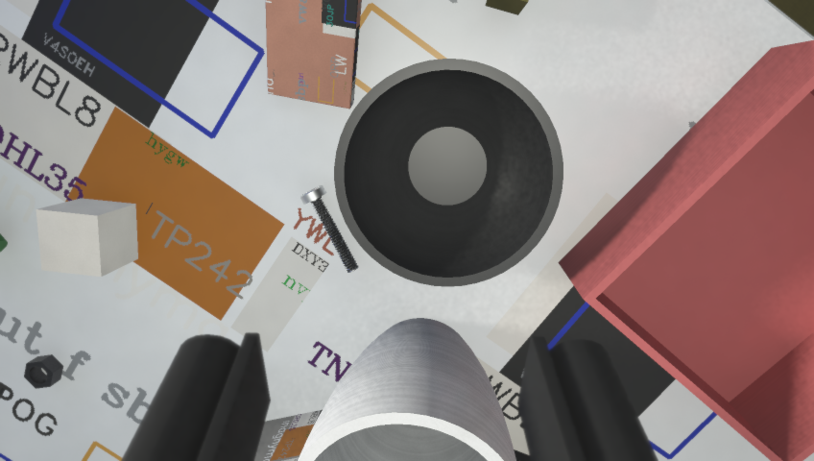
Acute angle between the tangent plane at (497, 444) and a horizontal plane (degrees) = 89°
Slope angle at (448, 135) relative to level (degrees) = 0°
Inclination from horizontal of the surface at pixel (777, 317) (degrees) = 0°
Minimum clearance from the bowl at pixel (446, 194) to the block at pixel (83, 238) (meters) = 0.14m
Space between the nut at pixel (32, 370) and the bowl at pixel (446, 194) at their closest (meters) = 0.25m
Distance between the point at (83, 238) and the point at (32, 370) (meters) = 0.13m
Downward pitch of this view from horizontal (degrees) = 76°
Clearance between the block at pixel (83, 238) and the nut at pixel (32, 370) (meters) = 0.08m
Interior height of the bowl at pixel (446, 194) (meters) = 0.05m
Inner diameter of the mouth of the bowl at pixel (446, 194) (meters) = 0.10m
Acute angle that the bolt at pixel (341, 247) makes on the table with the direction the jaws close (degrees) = 62°
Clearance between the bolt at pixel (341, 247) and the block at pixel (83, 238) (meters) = 0.11m
